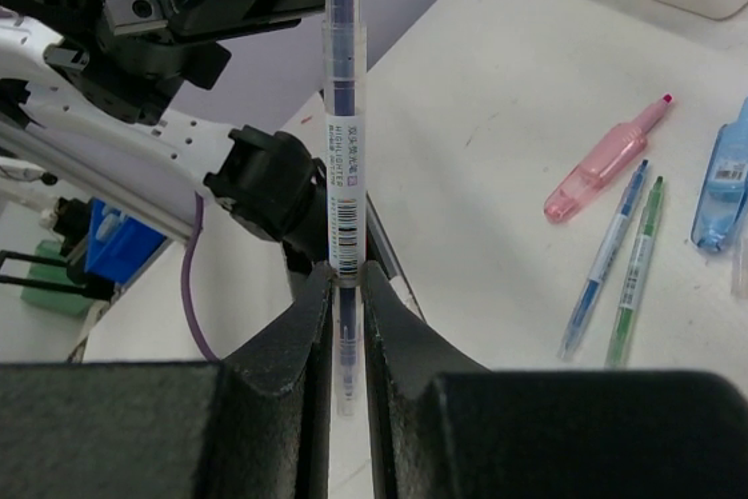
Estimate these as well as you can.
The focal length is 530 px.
How wide is the pink highlighter, for grasping purposes?
Approximately 0.025 m
What's the length of the vector from the green pen seen at (647, 231) to the pink highlighter seen at (624, 142)?
Approximately 0.070 m
how long is the pink highlighter
Approximately 0.116 m
Please report the distance between the lens and the blue pen seen at (618, 228).
Approximately 0.333 m
